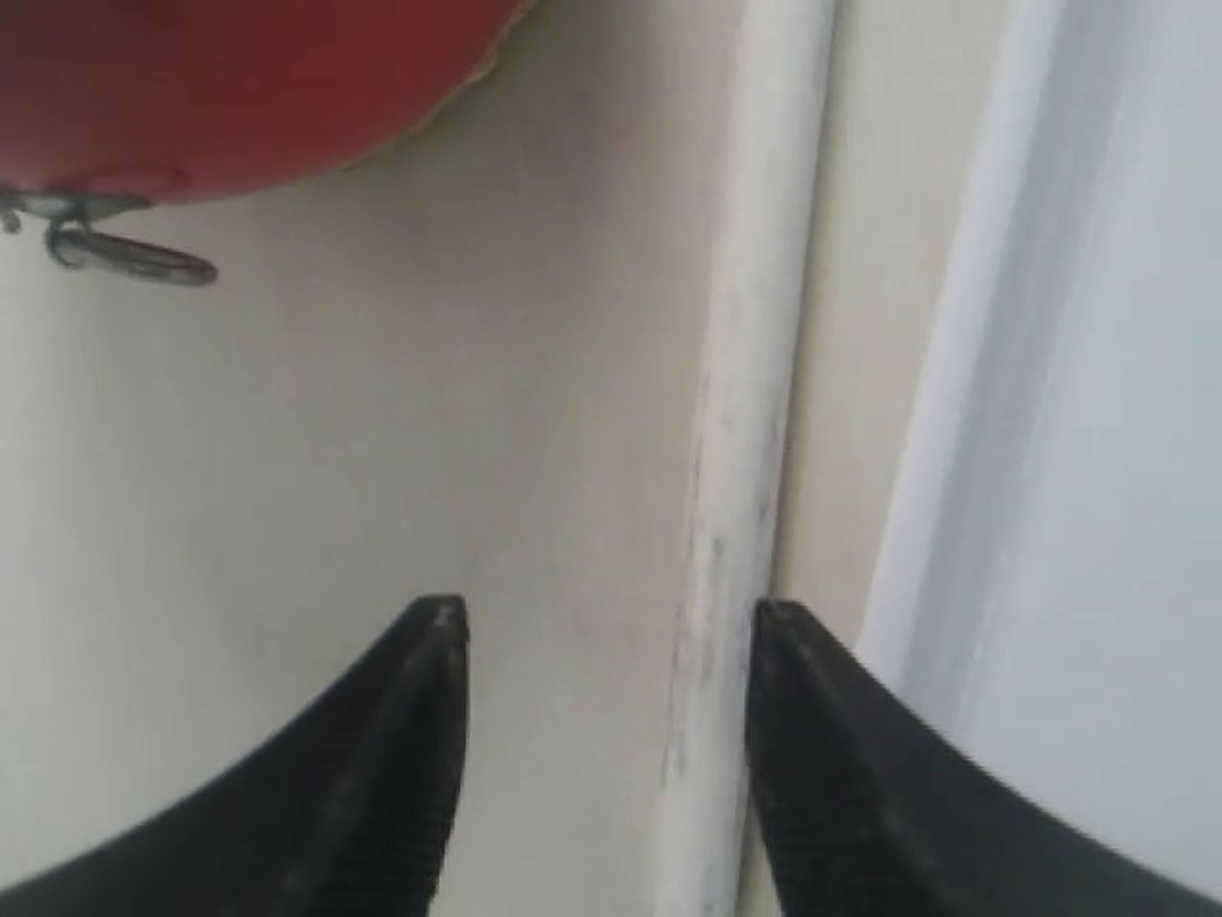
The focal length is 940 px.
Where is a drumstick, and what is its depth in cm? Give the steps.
Location: (755, 383)
Edges: (695, 453), (781, 462)
Size in pixels = √((781 - 695)² + (462 - 453)²) = 86 px
Real size ≈ 1.4 cm
Depth = focal length · real size / size in pixels = 940 · 1.4 / 86 = 15.3 cm
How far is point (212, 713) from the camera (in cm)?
20.3
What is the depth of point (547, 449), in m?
0.167
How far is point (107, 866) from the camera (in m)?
0.063
